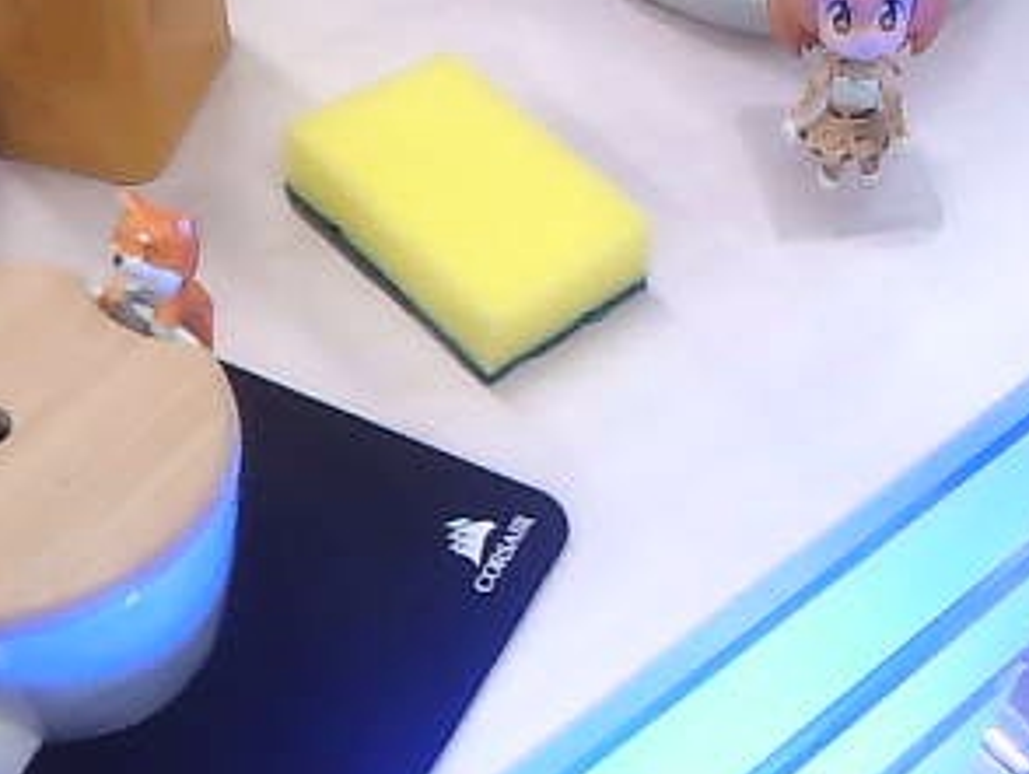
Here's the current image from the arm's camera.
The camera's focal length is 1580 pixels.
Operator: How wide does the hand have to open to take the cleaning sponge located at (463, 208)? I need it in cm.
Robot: 7.4 cm.
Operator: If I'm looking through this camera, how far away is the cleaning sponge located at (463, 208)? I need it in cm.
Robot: 48.5 cm.
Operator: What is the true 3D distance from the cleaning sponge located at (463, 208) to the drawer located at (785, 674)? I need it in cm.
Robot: 18.9 cm.
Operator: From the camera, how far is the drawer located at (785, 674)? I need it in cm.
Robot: 55.4 cm.
